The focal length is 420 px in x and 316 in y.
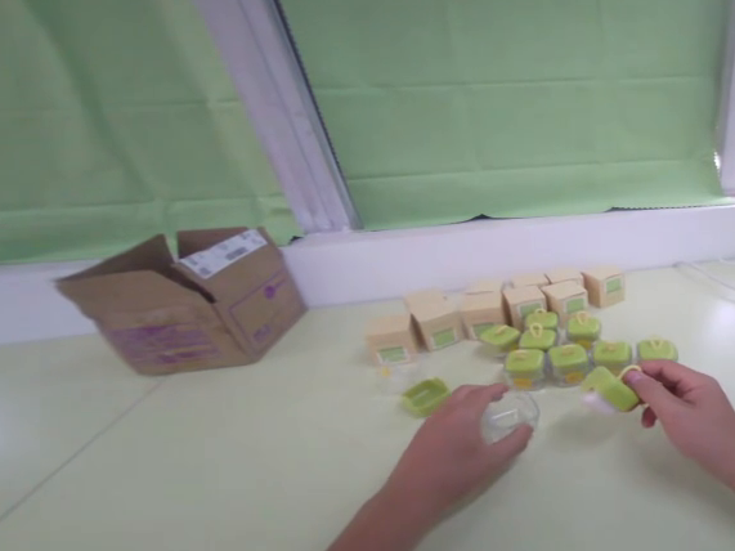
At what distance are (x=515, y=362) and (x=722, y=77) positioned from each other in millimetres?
735

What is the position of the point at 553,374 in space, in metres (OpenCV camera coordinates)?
(0.194, 0.152, 0.451)

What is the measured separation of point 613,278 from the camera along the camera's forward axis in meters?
0.57

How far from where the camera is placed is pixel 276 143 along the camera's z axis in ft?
2.53

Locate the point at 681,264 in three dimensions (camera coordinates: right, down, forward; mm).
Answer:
(544, -17, 631)

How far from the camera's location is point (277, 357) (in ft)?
2.42

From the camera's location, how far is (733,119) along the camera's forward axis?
1.794 ft

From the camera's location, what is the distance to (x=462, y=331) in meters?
0.60

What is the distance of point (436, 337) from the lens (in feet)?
1.98

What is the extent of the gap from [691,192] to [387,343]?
65.0 cm

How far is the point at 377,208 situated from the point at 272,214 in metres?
0.19

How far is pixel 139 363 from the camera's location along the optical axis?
772mm

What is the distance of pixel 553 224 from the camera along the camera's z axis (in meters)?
0.70

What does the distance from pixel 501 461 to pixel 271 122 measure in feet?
2.27

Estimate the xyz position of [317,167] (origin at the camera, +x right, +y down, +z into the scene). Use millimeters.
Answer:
(-76, -239, 791)

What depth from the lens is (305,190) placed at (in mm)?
811
